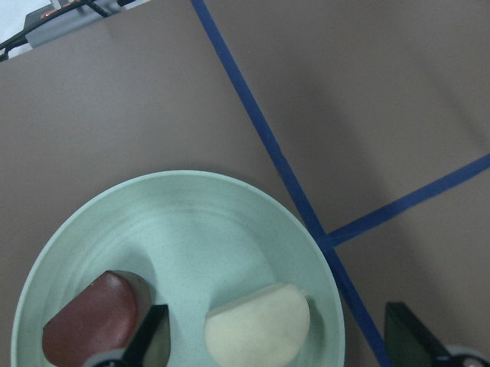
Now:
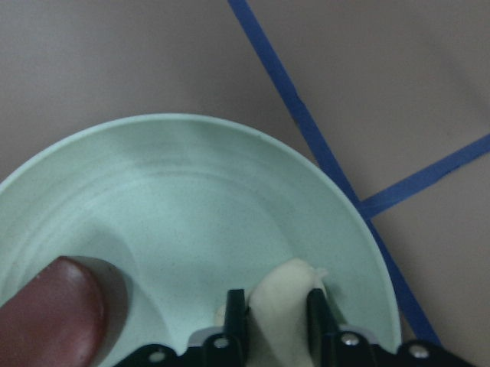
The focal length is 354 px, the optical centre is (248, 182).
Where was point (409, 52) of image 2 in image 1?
[370, 117]
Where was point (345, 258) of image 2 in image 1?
[309, 277]
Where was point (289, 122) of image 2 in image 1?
[274, 172]
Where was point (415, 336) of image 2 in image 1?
[365, 338]
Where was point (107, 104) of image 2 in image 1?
[140, 158]
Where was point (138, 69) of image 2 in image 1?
[163, 132]
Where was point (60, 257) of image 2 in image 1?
[106, 271]
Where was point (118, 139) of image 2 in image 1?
[147, 187]
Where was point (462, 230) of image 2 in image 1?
[407, 258]
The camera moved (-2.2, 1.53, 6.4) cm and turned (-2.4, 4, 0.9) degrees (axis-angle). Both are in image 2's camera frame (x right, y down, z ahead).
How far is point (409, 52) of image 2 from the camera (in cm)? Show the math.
Match in image 1: (370, 117)
Lens distortion: small
Without the rotation = (370, 117) rotated by (2.4, -4, -0.9) degrees = (343, 101)
Disparity in x = 343 − 409 = -66 px
Pixels from centre = 343 − 248 = 95 px
Depth = (focal length × move right − pixels from centre × move ahead) / disparity = (354 × (-2.2) − 95 × 6.4) / (-66) = (-778.8 − 608) / (-66) = -1386.8 / (-66) = 21.0 cm
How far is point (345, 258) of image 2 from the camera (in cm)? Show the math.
Match in image 1: (309, 277)
Lens distortion: small
Without the rotation = (309, 277) rotated by (2.4, -4, -0.9) degrees = (285, 260)
Disparity in x = 285 − 345 = -60 px
Pixels from centre = 285 − 248 = 37 px
Depth = (focal length × move right − pixels from centre × move ahead) / disparity = (354 × (-2.2) − 37 × 6.4) / (-60) = (-778.8 − 236.8) / (-60) = -1015.6 / (-60) = 16.9 cm
